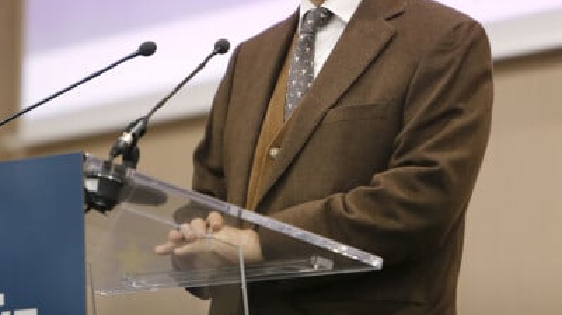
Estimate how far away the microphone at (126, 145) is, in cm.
474.6
